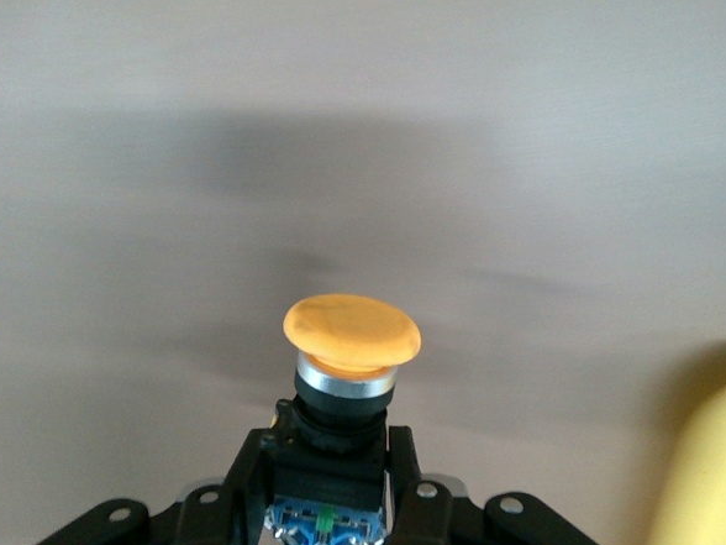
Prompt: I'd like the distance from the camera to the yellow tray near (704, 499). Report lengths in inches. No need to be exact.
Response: 9 in

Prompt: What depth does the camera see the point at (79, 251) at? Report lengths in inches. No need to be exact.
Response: 9 in

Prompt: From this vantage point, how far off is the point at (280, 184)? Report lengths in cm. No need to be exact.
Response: 21 cm

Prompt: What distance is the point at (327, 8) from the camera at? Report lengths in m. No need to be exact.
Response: 0.19 m

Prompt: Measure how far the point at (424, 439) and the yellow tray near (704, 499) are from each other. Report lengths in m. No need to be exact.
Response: 0.13 m

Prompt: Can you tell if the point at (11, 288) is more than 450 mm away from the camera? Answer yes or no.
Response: no

